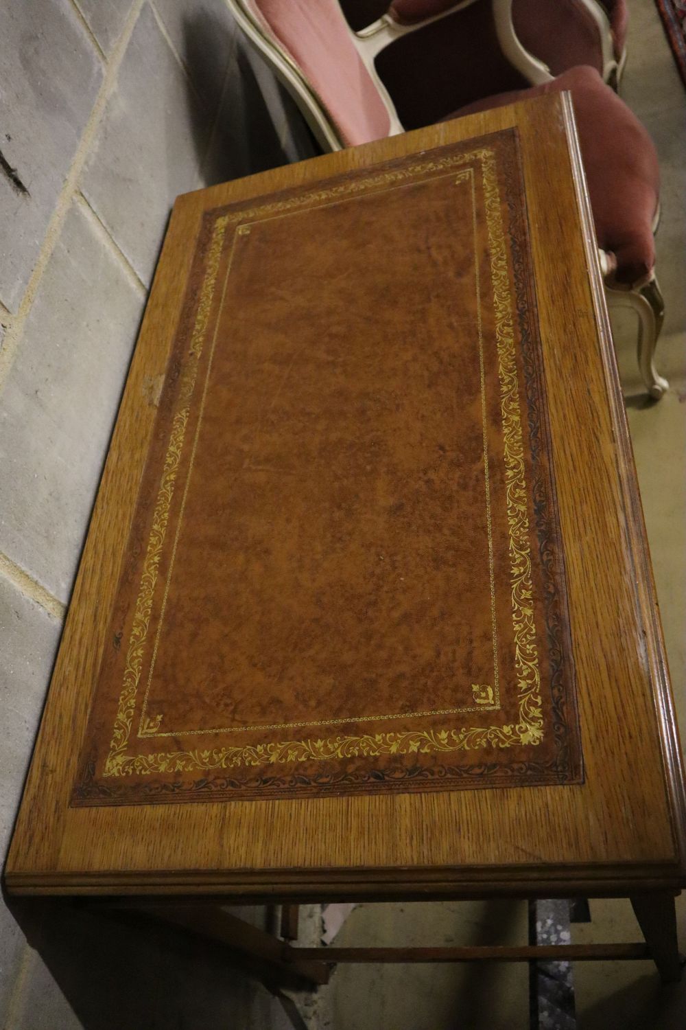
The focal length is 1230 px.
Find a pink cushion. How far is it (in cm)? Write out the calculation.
Position in the image: (607, 166)
Edges: (564, 73), (654, 263)
Span in pixels = √((654 - 564)² + (263 - 73)²) = 210 px
True span ≈ 42.8 cm
Depth = focal length · true span / span in pixels = 1230 · 42.8 / 210 = 250.7 cm
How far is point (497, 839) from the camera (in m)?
1.531
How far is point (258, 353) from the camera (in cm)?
201.5
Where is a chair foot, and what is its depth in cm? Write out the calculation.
Position in the image: (647, 329)
Edges: (636, 290), (658, 399)
Span in pixels = √((658 - 636)² + (399 - 290)²) = 111 px
True span ≈ 24.0 cm
Depth = focal length · true span / span in pixels = 1230 · 24.0 / 111 = 265.9 cm
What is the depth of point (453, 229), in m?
2.005
